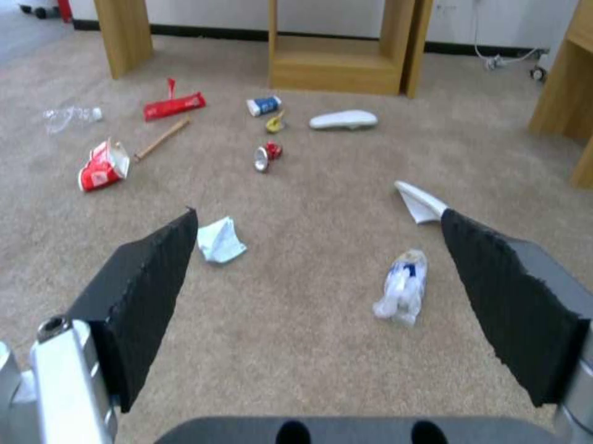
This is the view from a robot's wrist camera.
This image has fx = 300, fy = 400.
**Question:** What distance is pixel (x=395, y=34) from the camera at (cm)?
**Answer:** about 129.0 centimeters

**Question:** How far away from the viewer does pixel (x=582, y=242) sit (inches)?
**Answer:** about 28.8 inches

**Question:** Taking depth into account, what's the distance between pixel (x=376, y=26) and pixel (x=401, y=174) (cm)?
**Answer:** about 115.0 centimeters

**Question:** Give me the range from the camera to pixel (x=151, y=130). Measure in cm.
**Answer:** about 101.5 centimeters

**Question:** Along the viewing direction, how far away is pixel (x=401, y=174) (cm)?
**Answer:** about 89.6 centimeters

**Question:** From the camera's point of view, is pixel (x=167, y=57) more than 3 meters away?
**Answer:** no

